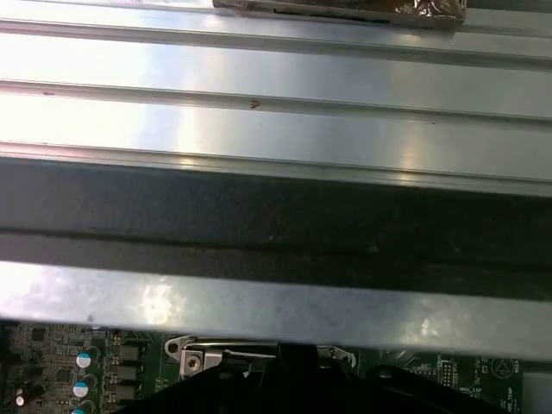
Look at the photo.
### Range to pixel 258,156, in m?
Approx. 0.218 m

### What's nearer the camera in this picture, pixel 493,157 or pixel 107,369?
Pixel 107,369

### What depth does the camera see pixel 297,173 at, in m?
Approx. 0.216 m

### How far is pixel 258,156 from pixel 60,361, in m?
Approx. 0.161 m

### Would you say pixel 60,361 lies more than 0.08 m from where the camera is? Answer yes or no.
Yes

